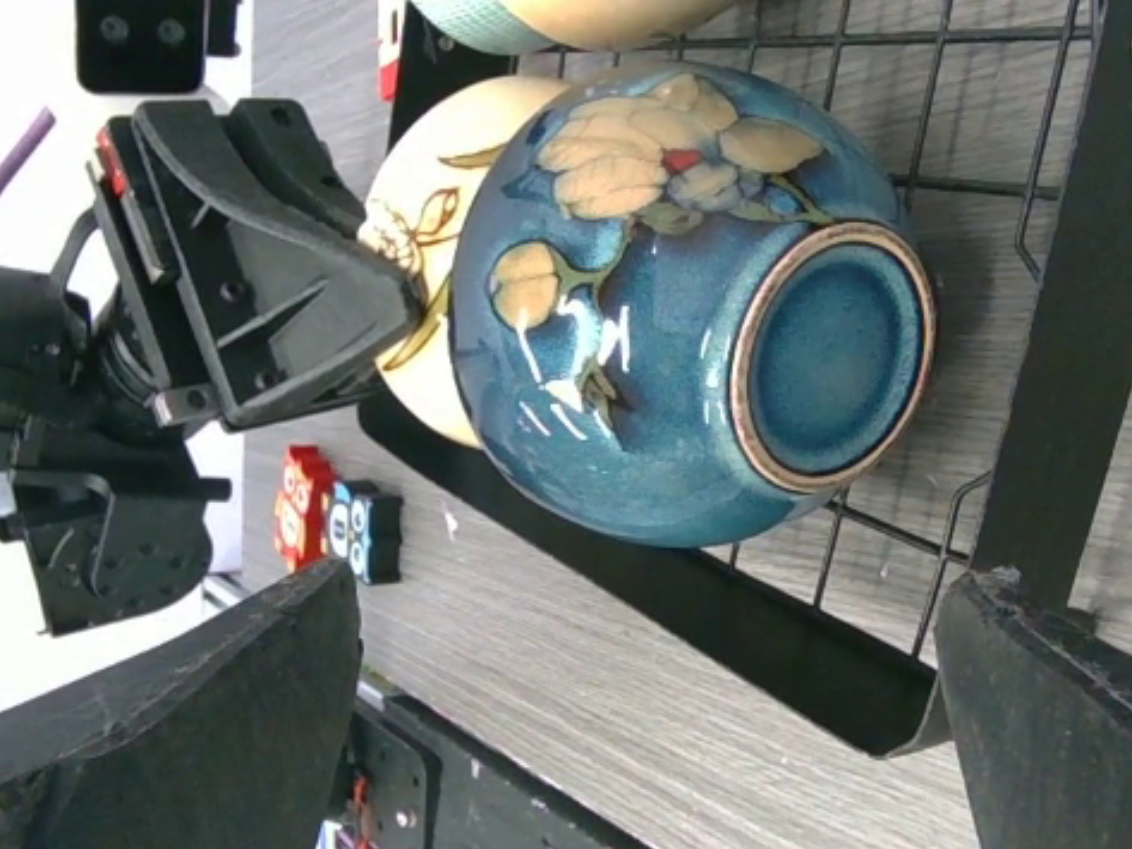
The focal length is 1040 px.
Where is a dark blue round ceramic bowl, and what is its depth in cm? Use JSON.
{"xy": [690, 309], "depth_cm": 21.1}
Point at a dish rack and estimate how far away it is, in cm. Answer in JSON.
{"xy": [1106, 147], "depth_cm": 20.2}
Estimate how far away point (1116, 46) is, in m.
0.194
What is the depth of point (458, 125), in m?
0.273
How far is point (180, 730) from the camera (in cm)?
9.3
